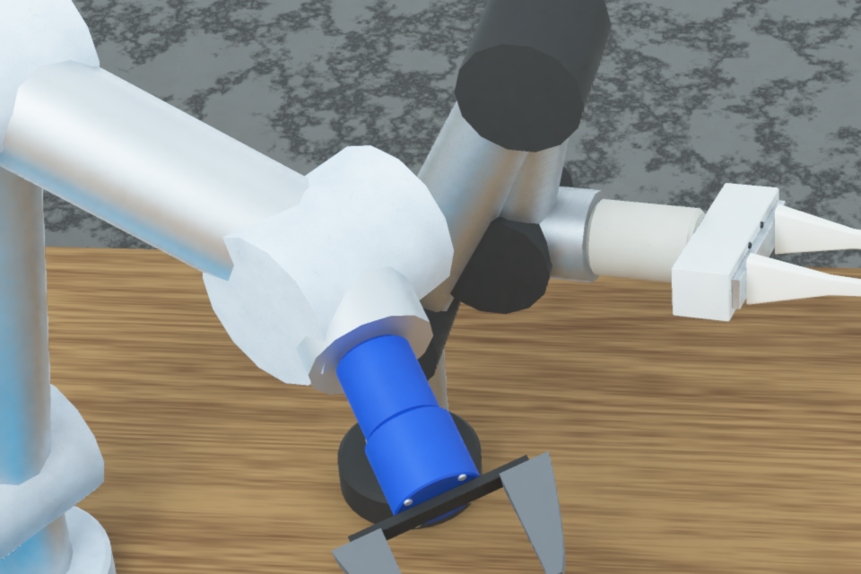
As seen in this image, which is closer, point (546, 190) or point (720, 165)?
point (546, 190)

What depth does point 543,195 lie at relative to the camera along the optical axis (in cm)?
161.8

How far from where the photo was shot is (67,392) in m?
1.946

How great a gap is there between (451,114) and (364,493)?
0.353 m

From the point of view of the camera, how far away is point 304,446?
1882 millimetres

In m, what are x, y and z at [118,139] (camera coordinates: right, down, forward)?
(-0.184, -0.087, 1.367)

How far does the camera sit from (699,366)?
6.329 feet

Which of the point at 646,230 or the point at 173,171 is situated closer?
the point at 173,171

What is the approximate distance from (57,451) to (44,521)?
54 mm

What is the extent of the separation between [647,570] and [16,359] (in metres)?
0.519

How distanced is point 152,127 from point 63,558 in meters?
0.476

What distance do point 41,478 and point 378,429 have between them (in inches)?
15.85

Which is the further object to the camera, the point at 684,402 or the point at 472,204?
the point at 684,402

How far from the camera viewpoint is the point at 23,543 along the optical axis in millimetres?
1687

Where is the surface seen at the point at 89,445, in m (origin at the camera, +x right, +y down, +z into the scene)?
(-0.248, 0.115, 1.680)

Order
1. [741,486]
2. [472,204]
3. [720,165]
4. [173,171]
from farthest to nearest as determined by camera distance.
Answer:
[720,165] → [741,486] → [472,204] → [173,171]

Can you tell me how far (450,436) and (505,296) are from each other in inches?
13.34

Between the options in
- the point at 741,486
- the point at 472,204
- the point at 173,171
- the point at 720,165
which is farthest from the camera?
the point at 720,165

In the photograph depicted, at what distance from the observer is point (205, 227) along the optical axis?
4.521 feet

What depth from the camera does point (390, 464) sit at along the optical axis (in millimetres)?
1333

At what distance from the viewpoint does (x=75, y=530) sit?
69.82 inches

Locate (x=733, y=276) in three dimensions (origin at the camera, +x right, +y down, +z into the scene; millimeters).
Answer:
(205, -7, 1566)

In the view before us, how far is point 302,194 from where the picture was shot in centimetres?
139.4
